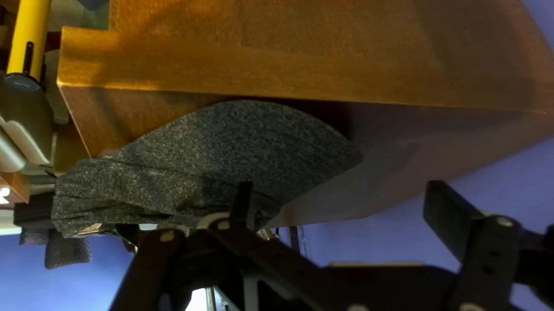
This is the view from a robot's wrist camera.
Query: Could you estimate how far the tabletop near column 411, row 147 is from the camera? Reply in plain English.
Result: The tabletop near column 411, row 147 is at a depth of 10.6 in.
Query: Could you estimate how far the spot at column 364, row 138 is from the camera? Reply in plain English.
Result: The spot at column 364, row 138 is at a depth of 9.1 in.
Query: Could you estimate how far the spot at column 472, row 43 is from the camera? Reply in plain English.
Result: The spot at column 472, row 43 is at a depth of 10.2 in.
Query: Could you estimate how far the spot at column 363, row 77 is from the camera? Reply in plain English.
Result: The spot at column 363, row 77 is at a depth of 7.5 in.
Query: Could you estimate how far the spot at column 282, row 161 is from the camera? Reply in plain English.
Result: The spot at column 282, row 161 is at a depth of 7.3 in.
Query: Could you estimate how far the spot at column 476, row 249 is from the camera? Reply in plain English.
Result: The spot at column 476, row 249 is at a depth of 3.7 in.
